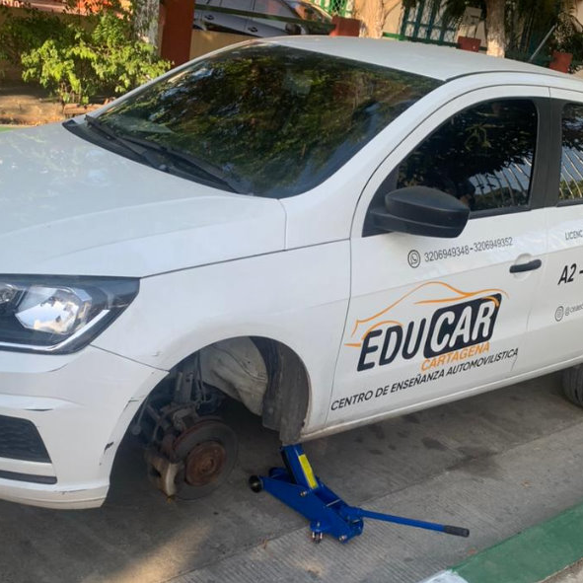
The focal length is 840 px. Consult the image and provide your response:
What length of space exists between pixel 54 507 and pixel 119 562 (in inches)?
19.0

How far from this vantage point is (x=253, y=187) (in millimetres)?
3128

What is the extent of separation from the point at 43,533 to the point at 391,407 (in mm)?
1465

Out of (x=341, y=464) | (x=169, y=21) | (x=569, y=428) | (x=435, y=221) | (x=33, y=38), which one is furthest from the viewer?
(x=169, y=21)

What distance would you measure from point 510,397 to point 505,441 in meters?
0.59

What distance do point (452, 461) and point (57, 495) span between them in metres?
2.17

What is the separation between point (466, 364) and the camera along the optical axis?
147 inches

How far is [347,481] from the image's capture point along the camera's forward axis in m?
3.87

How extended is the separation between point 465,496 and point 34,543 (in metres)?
1.92

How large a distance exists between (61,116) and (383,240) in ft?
21.2

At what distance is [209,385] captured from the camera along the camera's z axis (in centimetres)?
339

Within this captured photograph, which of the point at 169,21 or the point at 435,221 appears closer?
the point at 435,221

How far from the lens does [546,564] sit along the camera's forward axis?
335 cm

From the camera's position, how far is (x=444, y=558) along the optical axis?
3435mm

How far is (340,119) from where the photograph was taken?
3.43m

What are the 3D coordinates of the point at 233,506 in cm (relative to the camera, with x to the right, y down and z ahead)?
(-24, 90, 355)

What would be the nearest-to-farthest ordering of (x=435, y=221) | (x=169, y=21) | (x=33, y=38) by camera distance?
(x=435, y=221), (x=33, y=38), (x=169, y=21)

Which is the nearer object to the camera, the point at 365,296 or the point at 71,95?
the point at 365,296

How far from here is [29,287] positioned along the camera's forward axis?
2.55m

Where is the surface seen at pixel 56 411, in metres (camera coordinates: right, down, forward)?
(-0.71, 0.37, 2.56)

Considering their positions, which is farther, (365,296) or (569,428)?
(569,428)

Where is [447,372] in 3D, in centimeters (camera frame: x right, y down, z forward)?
(67, 35, 367)

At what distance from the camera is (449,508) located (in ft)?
12.4
